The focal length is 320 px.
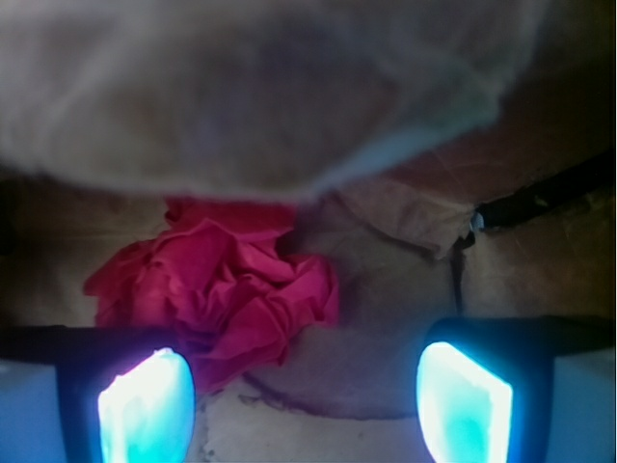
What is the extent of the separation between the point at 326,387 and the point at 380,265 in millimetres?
42

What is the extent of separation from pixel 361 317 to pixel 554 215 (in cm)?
5.8

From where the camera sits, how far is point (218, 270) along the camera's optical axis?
72 mm

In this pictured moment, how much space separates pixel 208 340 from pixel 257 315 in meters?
0.014

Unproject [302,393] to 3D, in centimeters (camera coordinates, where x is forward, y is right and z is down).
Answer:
(9.2, 0.2, 4.6)

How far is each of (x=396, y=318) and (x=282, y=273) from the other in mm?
44

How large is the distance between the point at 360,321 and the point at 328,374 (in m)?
0.019

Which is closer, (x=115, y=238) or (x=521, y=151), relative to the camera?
(x=521, y=151)

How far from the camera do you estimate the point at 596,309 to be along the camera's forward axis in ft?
0.216

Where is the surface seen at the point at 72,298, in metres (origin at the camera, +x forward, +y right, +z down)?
(0.097, -0.071, 0.020)

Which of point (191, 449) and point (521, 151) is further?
point (191, 449)

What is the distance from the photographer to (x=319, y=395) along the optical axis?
91 millimetres

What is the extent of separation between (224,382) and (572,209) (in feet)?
0.303

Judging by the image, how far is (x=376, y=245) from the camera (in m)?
0.109

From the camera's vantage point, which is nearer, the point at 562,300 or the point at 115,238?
the point at 562,300

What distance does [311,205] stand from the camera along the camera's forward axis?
108 mm

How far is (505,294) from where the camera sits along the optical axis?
8.8 cm

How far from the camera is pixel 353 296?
10.3 centimetres

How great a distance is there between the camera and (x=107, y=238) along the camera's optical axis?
103mm

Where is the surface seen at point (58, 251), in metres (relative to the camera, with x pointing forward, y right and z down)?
(0.101, -0.078, 0.005)

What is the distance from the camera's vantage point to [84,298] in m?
0.098
